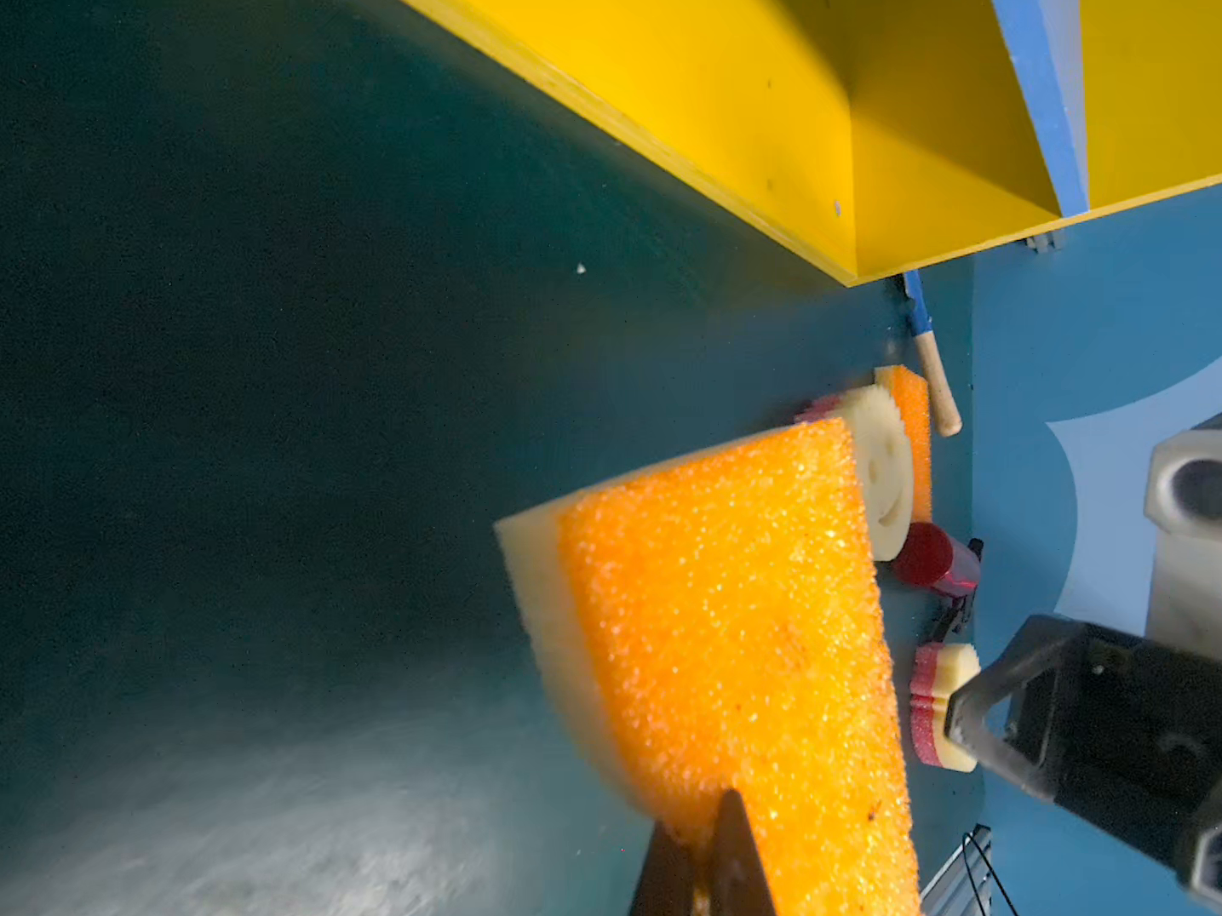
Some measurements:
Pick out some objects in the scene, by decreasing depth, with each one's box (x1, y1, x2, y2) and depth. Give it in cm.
- brush with wooden handle: [901, 270, 963, 438]; 50.6 cm
- red cup: [892, 522, 981, 598]; 43.5 cm

